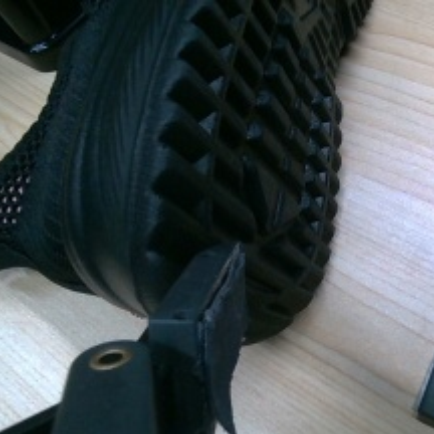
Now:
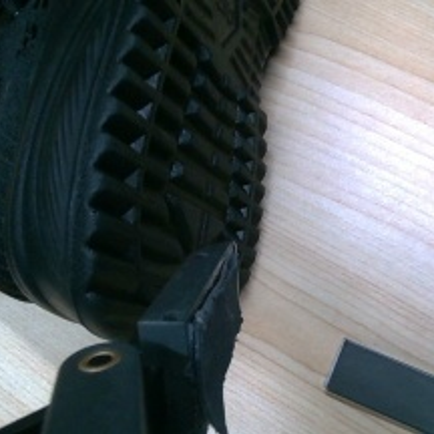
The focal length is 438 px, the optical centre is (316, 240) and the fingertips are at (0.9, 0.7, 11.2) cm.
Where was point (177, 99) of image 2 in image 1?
[257, 54]
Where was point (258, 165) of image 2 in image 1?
[333, 154]
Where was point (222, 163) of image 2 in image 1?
[299, 139]
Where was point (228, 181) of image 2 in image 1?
[303, 163]
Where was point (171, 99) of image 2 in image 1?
[252, 51]
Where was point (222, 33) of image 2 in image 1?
[301, 7]
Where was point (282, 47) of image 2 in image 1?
[352, 46]
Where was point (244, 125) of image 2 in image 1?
[321, 106]
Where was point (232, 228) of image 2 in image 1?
[306, 216]
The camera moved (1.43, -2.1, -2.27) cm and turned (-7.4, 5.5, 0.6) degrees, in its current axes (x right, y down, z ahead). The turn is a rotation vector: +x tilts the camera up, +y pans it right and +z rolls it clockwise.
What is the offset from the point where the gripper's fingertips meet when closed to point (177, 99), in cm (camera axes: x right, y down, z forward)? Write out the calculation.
Match in image 1: (257, 54)
Lens distortion: small
With the camera's turn undone = (257, 54) rotated by (7.4, -5.5, -0.6) degrees = (205, -21)
Parallax in y = -21 - 99 = -120 px
Pixels from centre = -21 - 240 = -261 px
Depth = (focal length × move down - pixels from centre × move ahead) / parallax = (438 × (-2.1) - (-261) × (-2.27)) / (-120) = (-919.8 - 592.47) / (-120) = -1512.27 / (-120) = 12.6 cm
Right of the camera = (x - centre x) × depth / focal length = (177 - 316) × 12.6 / 438 = -4.0 cm
Down from the camera = (y - centre y) × depth / focal length = (99 - 240) × 12.6 / 438 = -4.1 cm
From the fingertips = (right, down, depth) - fingertips = (-4.0, -4.1, 12.6) - (0.9, 0.7, 11.2) = (-4.9, -4.8, 1.4) cm
Between the fingers? no
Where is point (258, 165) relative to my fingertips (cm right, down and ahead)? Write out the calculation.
Match in image 1: (333, 154)
Lens distortion: small
With the camera's turn undone = (333, 154) rotated by (7.4, -5.5, -0.6) degrees = (289, 93)
Parallax in y = 93 - 165 = -72 px
Pixels from centre = 93 - 240 = -147 px
Depth = (focal length × move down - pixels from centre × move ahead) / parallax = (438 × (-2.1) - (-147) × (-2.27)) / (-72) = (-919.8 - 333.69) / (-72) = -1253.49 / (-72) = 17.4 cm
Right of the camera = (x - centre x) × depth / focal length = (258 - 316) × 17.4 / 438 = -2.3 cm
Down from the camera = (y - centre y) × depth / focal length = (165 - 240) × 17.4 / 438 = -3.0 cm
From the fingertips = (right, down, depth) - fingertips = (-2.3, -3.0, 17.4) - (0.9, 0.7, 11.2) = (-3.2, -3.7, 6.2) cm
Between the fingers? no
